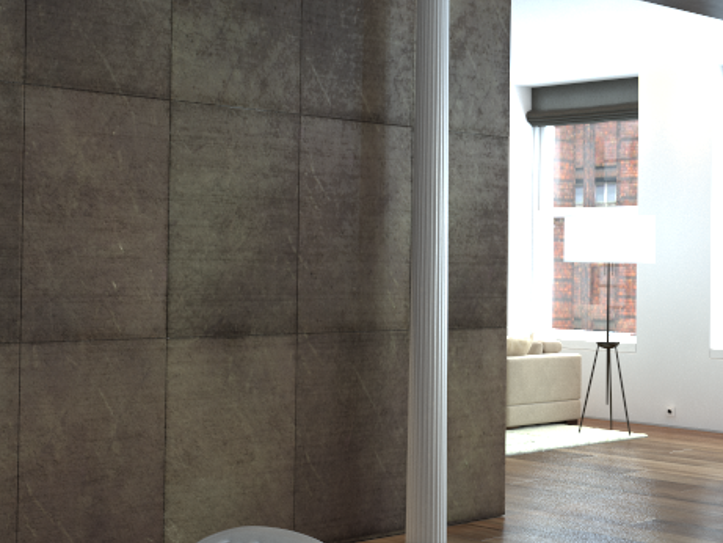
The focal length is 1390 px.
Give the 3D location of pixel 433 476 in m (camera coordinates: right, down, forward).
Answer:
(0.33, 0.96, 6.60)

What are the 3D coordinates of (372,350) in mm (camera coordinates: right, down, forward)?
(50, 380, 6727)

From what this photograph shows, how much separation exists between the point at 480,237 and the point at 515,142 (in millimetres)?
5866

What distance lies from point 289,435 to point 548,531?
1569 mm

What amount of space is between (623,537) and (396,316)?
1.56m

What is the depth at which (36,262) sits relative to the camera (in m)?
5.35

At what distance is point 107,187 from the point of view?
5590mm

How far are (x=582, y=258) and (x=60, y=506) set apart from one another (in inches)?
248

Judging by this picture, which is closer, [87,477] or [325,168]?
[87,477]

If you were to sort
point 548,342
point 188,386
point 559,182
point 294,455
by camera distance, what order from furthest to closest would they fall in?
point 559,182 → point 548,342 → point 294,455 → point 188,386

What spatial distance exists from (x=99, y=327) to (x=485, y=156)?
258 centimetres

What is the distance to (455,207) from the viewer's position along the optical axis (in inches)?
282

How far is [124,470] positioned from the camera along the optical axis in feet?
18.6

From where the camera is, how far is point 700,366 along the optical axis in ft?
38.2

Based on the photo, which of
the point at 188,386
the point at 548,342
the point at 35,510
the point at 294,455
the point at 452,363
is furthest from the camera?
the point at 548,342

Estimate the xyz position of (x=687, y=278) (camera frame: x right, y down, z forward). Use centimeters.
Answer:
(268, 5, 1172)

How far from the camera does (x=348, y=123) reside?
21.6ft

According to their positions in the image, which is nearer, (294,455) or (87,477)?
(87,477)

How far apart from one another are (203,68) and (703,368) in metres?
6.85

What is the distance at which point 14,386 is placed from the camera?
5293mm

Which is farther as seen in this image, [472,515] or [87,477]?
[472,515]

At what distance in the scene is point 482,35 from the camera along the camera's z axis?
23.9 feet

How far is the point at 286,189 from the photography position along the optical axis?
6304 mm
